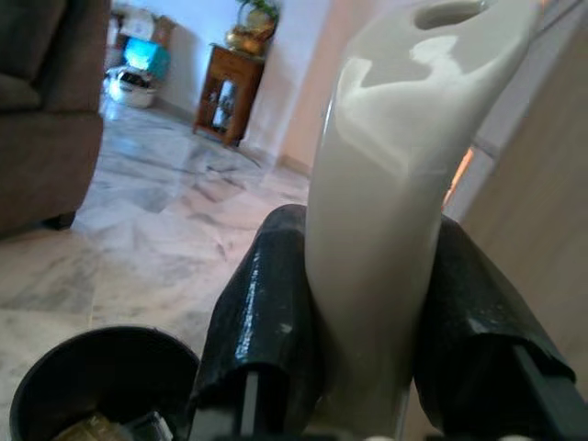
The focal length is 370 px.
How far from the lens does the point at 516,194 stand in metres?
0.880

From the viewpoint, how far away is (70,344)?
63.9 cm

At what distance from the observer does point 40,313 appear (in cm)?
100.2

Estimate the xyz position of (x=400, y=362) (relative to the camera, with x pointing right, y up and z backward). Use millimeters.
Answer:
(18, -25, -64)

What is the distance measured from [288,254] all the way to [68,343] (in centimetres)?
72.0

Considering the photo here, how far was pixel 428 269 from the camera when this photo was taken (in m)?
0.059

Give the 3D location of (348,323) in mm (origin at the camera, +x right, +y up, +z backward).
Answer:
(9, -18, -61)

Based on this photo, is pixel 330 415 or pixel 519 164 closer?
pixel 330 415

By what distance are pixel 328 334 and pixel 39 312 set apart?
1195 mm

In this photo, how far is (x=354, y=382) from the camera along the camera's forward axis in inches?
2.55

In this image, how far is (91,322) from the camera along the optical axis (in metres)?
1.036

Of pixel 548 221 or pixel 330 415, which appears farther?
pixel 548 221

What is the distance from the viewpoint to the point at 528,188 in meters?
0.876

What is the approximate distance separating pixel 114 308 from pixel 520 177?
1.157 m

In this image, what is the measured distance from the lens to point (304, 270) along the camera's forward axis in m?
0.062

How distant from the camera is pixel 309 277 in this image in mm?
61

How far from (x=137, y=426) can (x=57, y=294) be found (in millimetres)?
530

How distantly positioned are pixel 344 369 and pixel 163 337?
749 millimetres

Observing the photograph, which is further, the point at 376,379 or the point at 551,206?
the point at 551,206

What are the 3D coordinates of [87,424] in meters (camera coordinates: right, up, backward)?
(-0.408, -0.411, -0.733)

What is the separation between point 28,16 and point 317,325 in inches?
46.65
